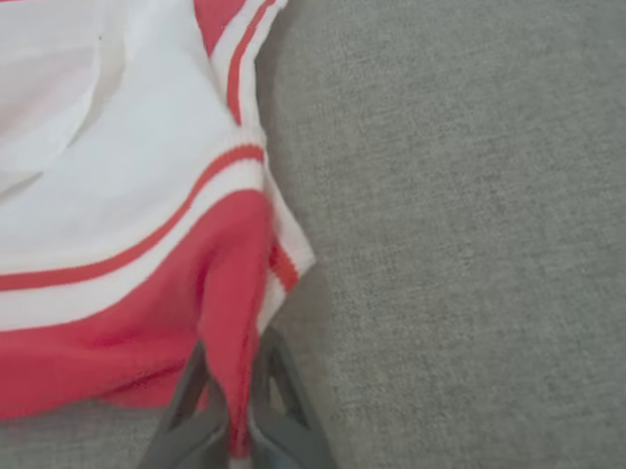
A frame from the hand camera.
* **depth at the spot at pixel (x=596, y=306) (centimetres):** 11.5
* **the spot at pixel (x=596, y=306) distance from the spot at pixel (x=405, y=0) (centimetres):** 12.9
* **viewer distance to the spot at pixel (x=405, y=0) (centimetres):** 20.1
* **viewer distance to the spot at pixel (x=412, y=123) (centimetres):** 15.9
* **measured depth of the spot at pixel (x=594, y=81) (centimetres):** 15.7
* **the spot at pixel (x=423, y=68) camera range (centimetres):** 17.4
